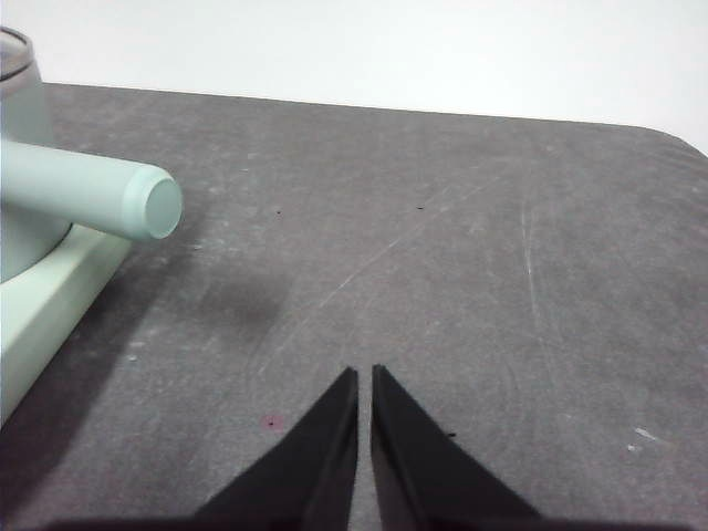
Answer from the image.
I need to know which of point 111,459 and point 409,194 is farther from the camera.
Looks like point 409,194.

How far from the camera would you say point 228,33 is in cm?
Depth: 63.1 centimeters.

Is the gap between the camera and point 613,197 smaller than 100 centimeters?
yes

